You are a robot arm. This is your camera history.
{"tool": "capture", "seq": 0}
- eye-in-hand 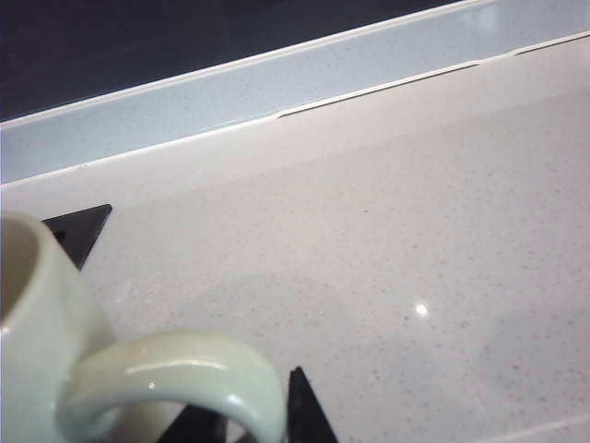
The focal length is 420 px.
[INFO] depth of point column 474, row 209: 21.8 centimetres
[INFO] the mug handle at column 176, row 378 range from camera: 7.2 centimetres
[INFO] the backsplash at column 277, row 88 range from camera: 38.0 centimetres
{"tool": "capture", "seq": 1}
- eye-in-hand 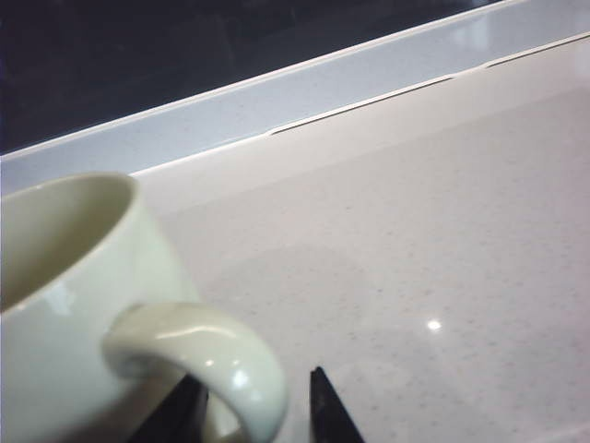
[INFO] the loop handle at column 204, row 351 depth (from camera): 8.4 centimetres
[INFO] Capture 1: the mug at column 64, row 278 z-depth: 8.9 centimetres
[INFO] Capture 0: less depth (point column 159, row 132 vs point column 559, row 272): point column 559, row 272
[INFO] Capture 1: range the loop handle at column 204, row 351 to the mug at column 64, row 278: 3.4 centimetres
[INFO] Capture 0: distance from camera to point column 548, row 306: 15.9 centimetres
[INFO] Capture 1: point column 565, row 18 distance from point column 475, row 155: 24.7 centimetres
